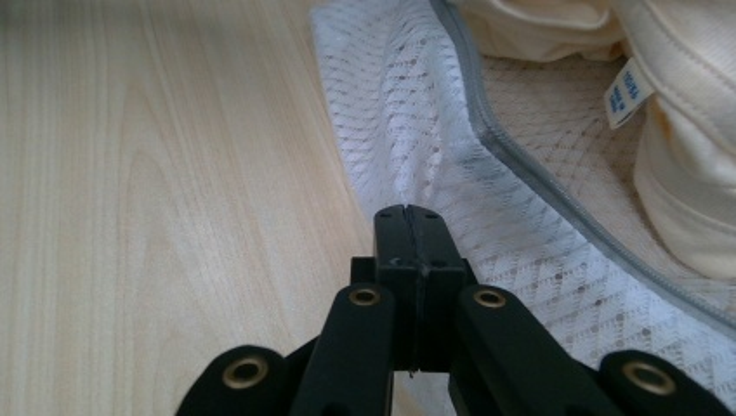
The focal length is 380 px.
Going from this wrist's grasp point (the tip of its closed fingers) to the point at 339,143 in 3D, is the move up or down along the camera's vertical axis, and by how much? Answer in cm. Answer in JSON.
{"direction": "up", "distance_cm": 3.3}

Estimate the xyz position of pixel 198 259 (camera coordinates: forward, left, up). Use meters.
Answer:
(0.135, 0.060, -0.018)

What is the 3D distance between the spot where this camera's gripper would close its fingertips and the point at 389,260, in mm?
36

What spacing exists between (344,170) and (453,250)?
76 millimetres

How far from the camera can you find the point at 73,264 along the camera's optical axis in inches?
5.41

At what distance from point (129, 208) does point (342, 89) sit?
9.9 cm

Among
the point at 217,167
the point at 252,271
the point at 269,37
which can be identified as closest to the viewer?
the point at 252,271

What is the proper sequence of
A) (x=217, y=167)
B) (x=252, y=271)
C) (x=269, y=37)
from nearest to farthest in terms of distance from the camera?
(x=252, y=271), (x=217, y=167), (x=269, y=37)

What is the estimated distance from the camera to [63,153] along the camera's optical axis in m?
0.16

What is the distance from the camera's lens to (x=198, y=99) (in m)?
0.17

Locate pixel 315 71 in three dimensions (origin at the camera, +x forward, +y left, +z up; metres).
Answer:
(0.172, 0.024, 0.062)

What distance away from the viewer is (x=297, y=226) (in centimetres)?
13.8

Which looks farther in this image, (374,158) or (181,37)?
(181,37)

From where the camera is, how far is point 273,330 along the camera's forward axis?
0.12 m

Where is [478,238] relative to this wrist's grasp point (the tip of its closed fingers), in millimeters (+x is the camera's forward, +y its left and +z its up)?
(0, -24, -3)

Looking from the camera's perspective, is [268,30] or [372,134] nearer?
[372,134]

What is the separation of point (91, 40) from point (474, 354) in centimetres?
23.6

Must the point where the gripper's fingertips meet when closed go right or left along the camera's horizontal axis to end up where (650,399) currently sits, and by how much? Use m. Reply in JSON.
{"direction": "right", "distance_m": 0.028}

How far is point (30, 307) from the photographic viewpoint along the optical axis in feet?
0.43

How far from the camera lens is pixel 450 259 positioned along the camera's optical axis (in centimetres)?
7.6

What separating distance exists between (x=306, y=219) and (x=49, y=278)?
0.10 m

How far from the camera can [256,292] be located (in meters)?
0.13

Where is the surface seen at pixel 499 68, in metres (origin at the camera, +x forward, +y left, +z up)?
(0.165, -0.058, 0.061)

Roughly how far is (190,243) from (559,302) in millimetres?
122

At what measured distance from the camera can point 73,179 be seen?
155 mm

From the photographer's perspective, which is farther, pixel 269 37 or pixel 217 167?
pixel 269 37

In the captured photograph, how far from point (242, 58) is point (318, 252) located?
0.11m
